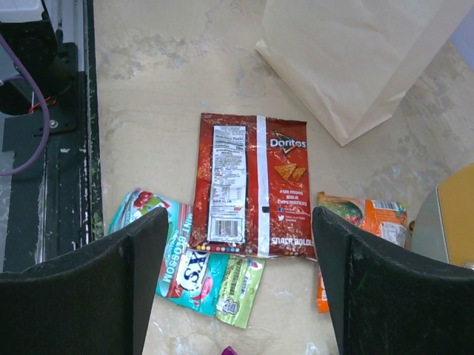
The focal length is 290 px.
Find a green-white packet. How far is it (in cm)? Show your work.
Pixel: (244, 271)
Opposite edges: (229, 323), (248, 257)
Span in the image = sqrt((248 - 229)**2 + (323 - 257)**2) = 69 px
Real span ~ 8.6 cm
Depth = focal length * real span / span in the image = 290 * 8.6 / 69 = 36.1 cm
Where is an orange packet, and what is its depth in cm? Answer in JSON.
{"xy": [382, 218], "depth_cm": 40.1}
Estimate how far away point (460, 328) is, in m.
0.054
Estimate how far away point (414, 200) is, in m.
0.449
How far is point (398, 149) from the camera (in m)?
0.485
